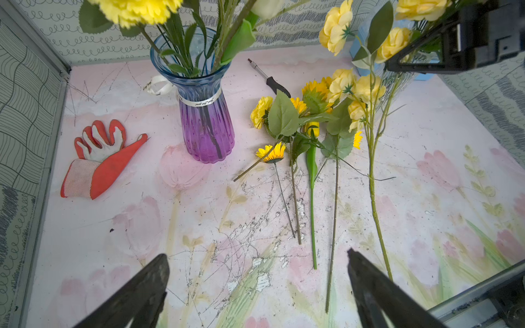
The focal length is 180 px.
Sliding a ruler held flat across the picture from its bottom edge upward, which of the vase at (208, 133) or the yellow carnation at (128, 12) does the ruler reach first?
The vase.
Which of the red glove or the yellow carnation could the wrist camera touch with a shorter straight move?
The yellow carnation.
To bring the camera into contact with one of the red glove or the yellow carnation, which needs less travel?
The yellow carnation.
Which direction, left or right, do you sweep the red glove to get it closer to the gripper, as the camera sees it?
Right.
